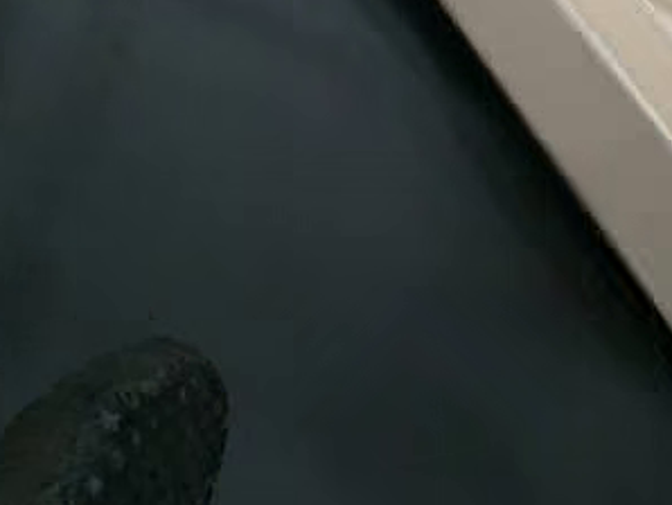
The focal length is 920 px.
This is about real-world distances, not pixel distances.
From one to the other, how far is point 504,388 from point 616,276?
2.89 inches

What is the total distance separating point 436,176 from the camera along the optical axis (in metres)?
0.273

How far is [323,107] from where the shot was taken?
276mm

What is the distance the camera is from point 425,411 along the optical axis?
0.669 feet

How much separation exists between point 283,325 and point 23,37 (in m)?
0.101

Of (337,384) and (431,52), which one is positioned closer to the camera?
(337,384)

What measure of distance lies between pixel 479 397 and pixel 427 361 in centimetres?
1.5

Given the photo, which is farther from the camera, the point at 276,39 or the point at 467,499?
the point at 276,39

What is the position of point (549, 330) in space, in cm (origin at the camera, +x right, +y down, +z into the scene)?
(5.7, 2.1, 24.3)

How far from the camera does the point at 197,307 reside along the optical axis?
199 mm

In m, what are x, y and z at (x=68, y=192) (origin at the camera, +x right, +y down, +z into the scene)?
(-0.057, -0.013, 0.207)

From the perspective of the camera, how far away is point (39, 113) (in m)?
0.222

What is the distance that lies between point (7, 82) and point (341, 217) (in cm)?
8.5

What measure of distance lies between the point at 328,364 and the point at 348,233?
0.047m

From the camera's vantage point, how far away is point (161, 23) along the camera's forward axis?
27.1 centimetres

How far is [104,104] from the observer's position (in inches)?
9.25

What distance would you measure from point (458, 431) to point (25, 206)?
103mm

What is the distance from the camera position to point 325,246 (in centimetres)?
23.2

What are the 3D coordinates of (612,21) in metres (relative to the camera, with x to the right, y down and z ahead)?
(0.084, -0.070, 0.275)

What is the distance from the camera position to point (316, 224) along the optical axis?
0.237 m

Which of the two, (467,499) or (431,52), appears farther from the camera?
(431,52)
